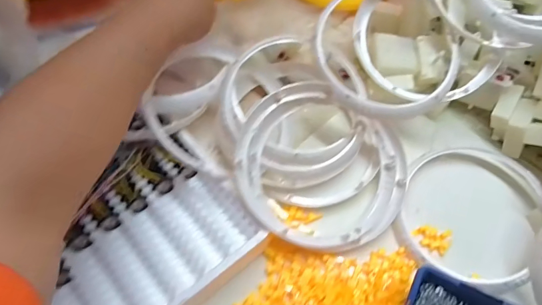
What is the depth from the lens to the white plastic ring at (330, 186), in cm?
42.8
